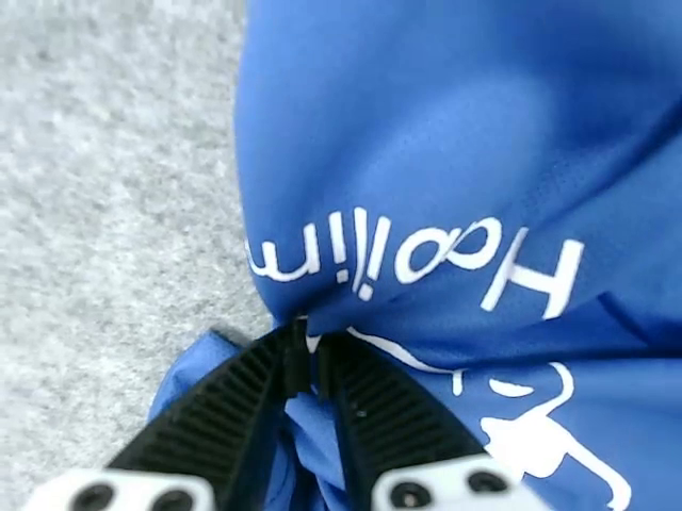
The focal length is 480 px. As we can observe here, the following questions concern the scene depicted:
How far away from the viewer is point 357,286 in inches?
4.59

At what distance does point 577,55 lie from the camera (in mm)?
88

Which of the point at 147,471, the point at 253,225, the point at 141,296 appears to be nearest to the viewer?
the point at 147,471

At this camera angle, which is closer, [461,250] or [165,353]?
[461,250]

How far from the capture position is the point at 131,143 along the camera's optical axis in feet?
0.35

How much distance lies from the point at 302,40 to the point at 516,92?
0.04 m

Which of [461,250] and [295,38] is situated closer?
[295,38]

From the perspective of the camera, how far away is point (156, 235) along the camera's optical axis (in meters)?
0.12

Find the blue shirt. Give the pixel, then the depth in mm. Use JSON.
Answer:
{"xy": [426, 139], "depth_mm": 98}

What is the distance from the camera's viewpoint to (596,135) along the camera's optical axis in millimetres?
97

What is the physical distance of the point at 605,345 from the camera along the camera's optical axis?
0.12 m

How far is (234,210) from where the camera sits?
0.383 ft

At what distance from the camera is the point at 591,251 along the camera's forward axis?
0.350ft

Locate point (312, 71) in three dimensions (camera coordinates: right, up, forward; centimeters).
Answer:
(-0.3, 3.3, 8.9)

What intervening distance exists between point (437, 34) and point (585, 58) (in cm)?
2.8

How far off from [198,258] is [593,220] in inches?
3.62

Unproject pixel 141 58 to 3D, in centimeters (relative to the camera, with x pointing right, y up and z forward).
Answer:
(-3.8, 3.9, 9.8)

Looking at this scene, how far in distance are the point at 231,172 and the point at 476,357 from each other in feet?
0.25
